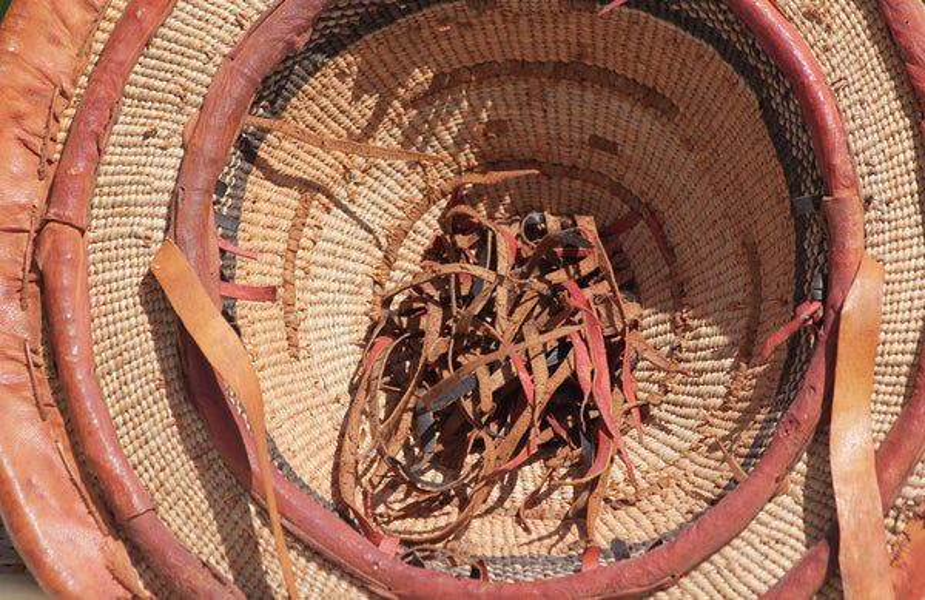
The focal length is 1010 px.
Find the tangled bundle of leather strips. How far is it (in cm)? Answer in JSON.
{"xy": [495, 372], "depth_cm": 29.5}
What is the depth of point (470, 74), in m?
0.30
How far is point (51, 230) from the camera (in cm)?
21.9
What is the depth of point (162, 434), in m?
0.23
